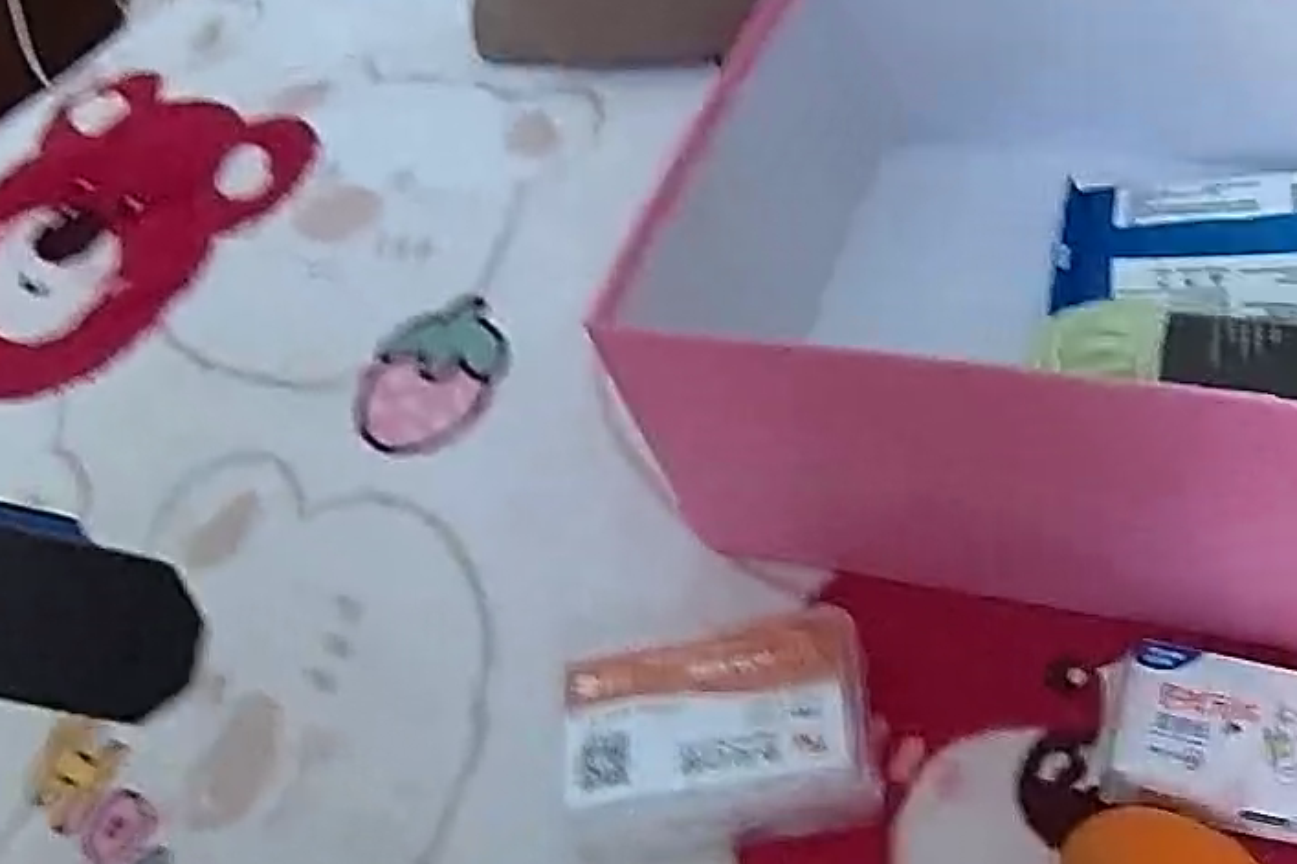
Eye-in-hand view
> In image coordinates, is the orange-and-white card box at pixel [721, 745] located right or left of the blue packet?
left
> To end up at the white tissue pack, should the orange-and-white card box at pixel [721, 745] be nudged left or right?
right
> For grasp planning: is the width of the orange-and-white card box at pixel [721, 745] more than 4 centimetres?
Yes.
